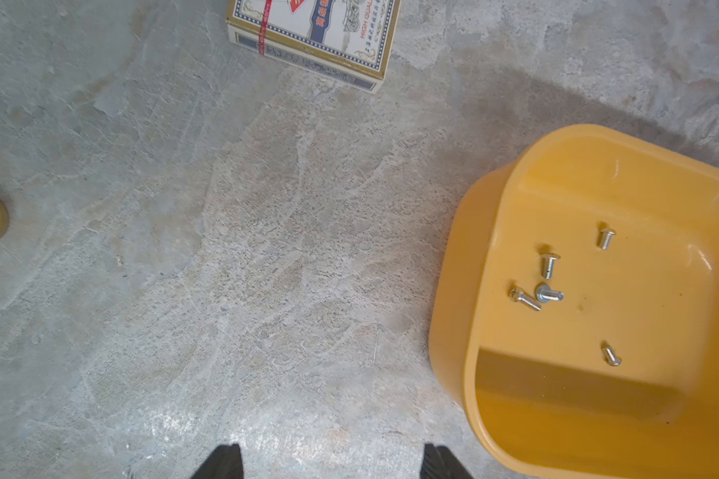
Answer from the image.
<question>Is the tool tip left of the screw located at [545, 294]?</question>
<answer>Yes</answer>
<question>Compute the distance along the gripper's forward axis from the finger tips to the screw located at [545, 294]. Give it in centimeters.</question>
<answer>13.5</answer>
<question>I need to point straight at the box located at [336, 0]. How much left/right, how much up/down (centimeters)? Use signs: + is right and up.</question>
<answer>[+0.0, +11.6]</answer>
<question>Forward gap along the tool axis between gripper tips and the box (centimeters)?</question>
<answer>16.4</answer>
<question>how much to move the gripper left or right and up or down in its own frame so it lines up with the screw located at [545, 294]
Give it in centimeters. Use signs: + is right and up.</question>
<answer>[+13.8, -3.9]</answer>
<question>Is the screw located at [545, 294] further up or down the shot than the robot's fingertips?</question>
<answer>Up</answer>
